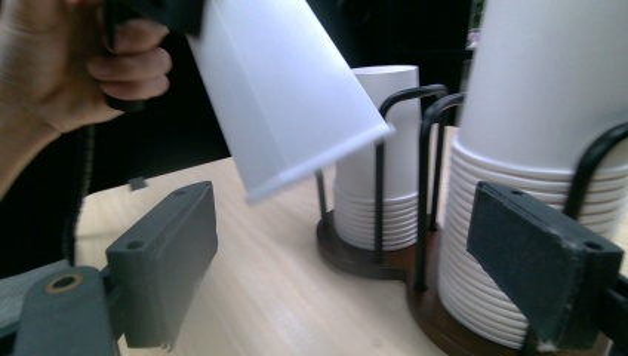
Between point [529, 134] and point [520, 200], the one that lies farther from the camera is point [529, 134].
In terms of distance to the camera, between point [156, 335] and point [120, 36] the larger belongs to point [120, 36].
Going straight from point [156, 335] to point [529, 134] covers 145 mm.
The distance from the camera to point [280, 70] is 114 mm.
From the lens, point [461, 221] is about 167 mm away.
Point [575, 140] is at a depth of 123 mm.
